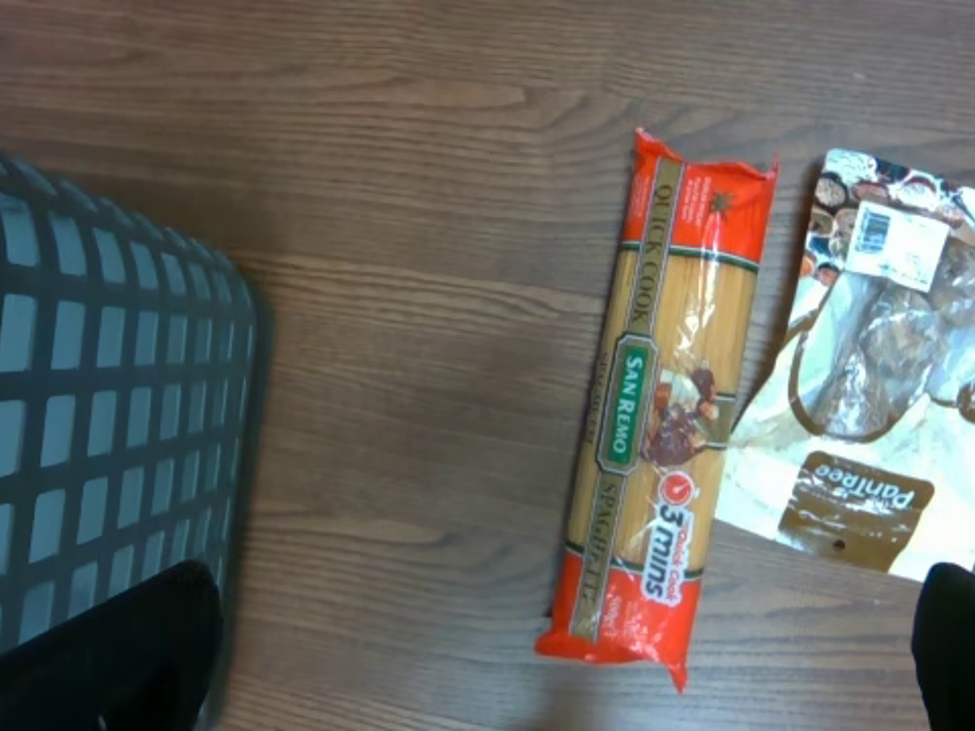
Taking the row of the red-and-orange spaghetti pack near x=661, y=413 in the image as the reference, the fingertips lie below it.
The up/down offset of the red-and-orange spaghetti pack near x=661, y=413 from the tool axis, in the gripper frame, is 11.3 cm down.
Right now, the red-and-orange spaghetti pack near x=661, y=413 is 28.0 cm from the gripper tips.
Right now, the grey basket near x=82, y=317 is 23.6 cm from the gripper tips.
